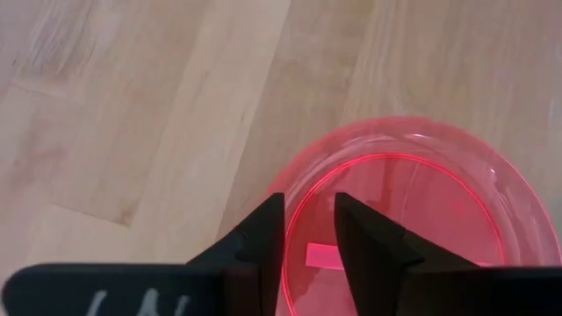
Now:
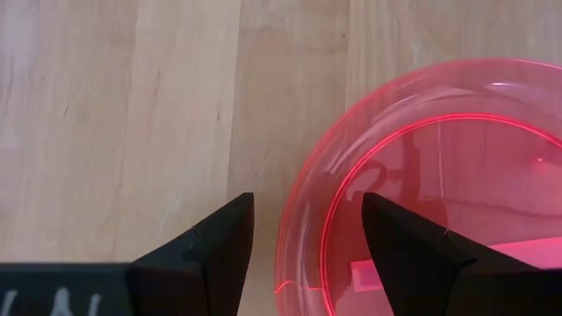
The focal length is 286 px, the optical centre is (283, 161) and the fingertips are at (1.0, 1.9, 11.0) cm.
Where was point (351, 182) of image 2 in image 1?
[320, 186]
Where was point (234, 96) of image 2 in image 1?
[257, 105]
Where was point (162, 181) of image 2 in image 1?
[188, 159]
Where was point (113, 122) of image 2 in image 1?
[162, 103]
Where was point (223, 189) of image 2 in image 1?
[233, 175]
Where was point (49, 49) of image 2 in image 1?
[127, 37]
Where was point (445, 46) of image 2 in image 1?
[417, 106]
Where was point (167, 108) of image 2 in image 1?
[205, 102]
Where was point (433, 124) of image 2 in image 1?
[393, 158]
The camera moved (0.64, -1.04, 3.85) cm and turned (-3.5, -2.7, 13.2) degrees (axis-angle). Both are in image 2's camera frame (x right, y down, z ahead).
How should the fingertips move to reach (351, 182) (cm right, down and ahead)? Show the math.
In image 1: (320, 186)
Lens distortion: small
Corrected for the turn = (320, 186) rotated by (3.5, 2.7, -13.2) degrees = (336, 158)
Parallax in y = 158 - 182 = -24 px
Pixels from centre = 158 - 161 = -3 px
Depth = (focal length · move down - pixels from centre · move ahead) / parallax = (286 · (-1.04) - (-3) · 3.85) / (-24) = (-297.44 - (-11.55)) / (-24) = -285.89 / (-24) = 11.9 cm
Right of the camera = (x - centre x) · depth / focal length = (351 - 283) · 11.9 / 286 = 2.8 cm
Down from the camera = (y - centre y) · depth / focal length = (182 - 161) · 11.9 / 286 = 0.9 cm
Offset = (right, down, depth) - fingertips = (2.8, 0.9, 11.9) - (1.0, 1.9, 11.0) = (1.8, -1.0, 0.9) cm
Between the fingers? maybe
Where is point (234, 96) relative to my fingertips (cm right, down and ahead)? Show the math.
In image 1: (257, 105)
Lens distortion: small
Corrected for the turn = (257, 105) rotated by (3.5, 2.7, -13.2) degrees = (256, 93)
Parallax in x = 256 - 234 = 22 px
Pixels from centre = 256 - 283 = -27 px
Depth = (focal length · move right - pixels from centre · move ahead) / parallax = (286 · 0.64 - (-27) · 3.85) / 22 = (183.04 - (-103.95)) / 22 = 286.99 / 22 = 13.0 cm
Right of the camera = (x - centre x) · depth / focal length = (234 - 283) · 13.0 / 286 = -2.2 cm
Down from the camera = (y - centre y) · depth / focal length = (96 - 161) · 13.0 / 286 = -3.0 cm
Offset = (right, down, depth) - fingertips = (-2.2, -3.0, 13.0) - (1.0, 1.9, 11.0) = (-3.2, -4.9, 2.0) cm
Between the fingers? no
